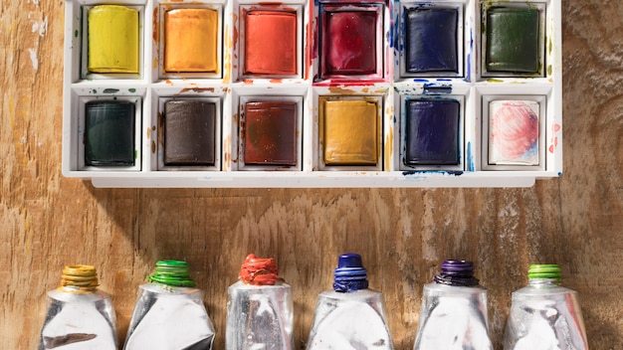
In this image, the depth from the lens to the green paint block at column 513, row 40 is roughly 369 mm.
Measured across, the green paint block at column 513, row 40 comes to 15 mm.
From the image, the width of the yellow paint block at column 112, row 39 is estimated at 14 mm.
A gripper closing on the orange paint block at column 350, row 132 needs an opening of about 16 mm.
